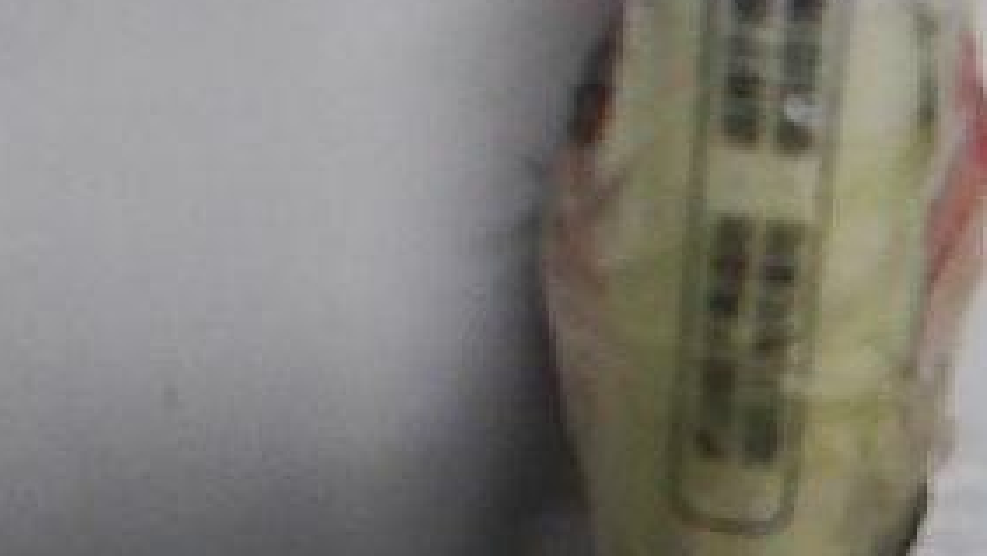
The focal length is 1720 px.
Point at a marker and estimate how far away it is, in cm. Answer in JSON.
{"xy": [775, 166], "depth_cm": 7.6}
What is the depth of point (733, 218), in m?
0.078
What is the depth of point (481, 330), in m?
0.105
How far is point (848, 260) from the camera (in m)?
0.078
